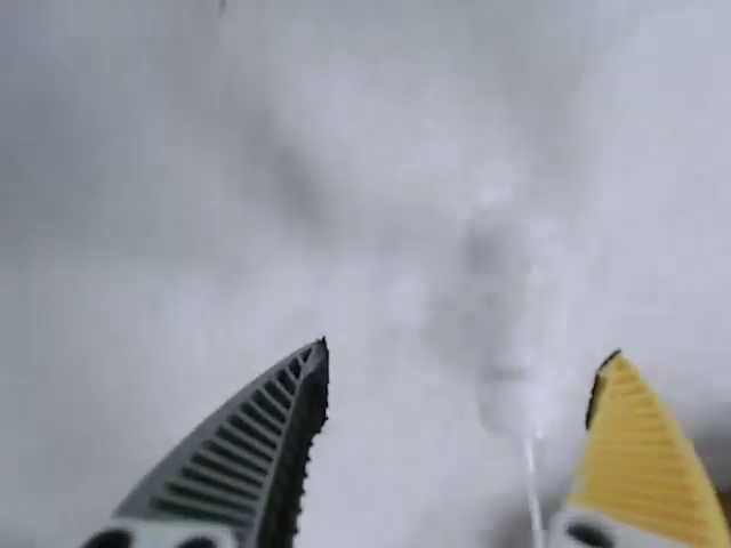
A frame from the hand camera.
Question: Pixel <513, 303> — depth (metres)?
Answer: Around 0.149 metres.

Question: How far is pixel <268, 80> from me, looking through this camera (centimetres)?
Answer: Around 12.0 centimetres.

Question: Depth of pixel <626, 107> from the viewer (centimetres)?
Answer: Around 12.4 centimetres.

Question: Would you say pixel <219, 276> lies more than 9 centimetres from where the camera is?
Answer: Yes.

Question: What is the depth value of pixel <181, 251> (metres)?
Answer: Around 0.140 metres.

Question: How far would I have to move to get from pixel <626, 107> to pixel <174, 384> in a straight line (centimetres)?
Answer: Around 14.8 centimetres.

